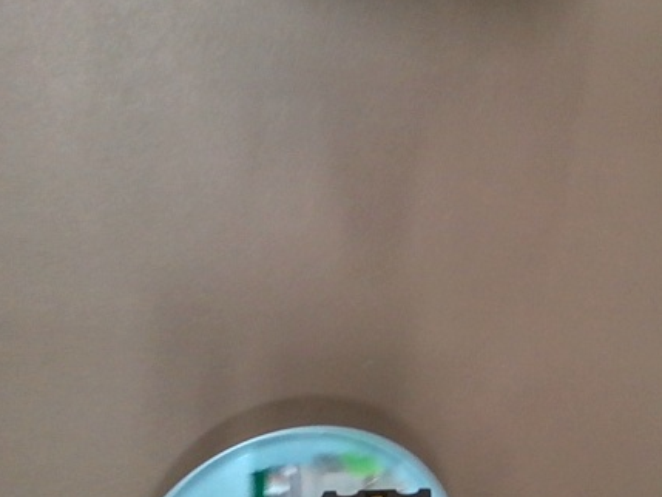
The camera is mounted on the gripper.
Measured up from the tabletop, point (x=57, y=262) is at 0mm.
